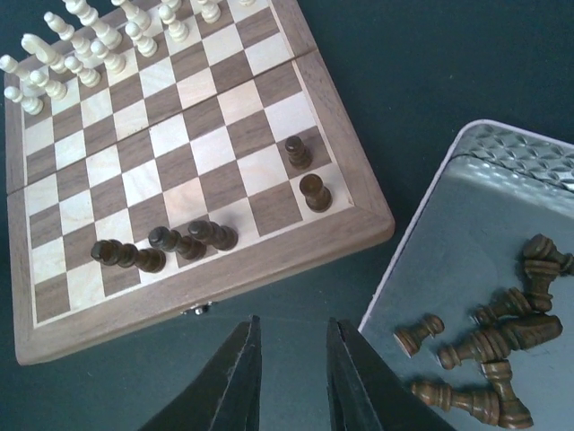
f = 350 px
**Question:** Checking: how far is the point at x=431, y=71 from my camera right now? Tell me briefly.
**Answer:** Approximately 253 millimetres.

**Question:** Checking: how far is the point at x=385, y=230 from my camera right now? Tell me briefly.
**Answer:** Approximately 210 millimetres.

**Question:** Checking: how far is the point at x=558, y=25 from my camera right now? Tell me briefly.
**Answer:** Approximately 238 millimetres.

**Question:** Checking: how far is the point at x=230, y=279 from my camera right now? Tell me briefly.
**Answer:** Approximately 228 millimetres.

**Question:** Checking: how far is the point at x=249, y=307 from my camera right now? Tell me briefly.
**Answer:** Approximately 244 millimetres.

**Question:** Checking: how far is the point at x=294, y=200 from my camera right now? Tell me briefly.
**Answer:** Approximately 230 millimetres.

**Question:** the depth at the point at x=193, y=61? Tell me briefly.
**Answer:** About 283 millimetres from the camera.

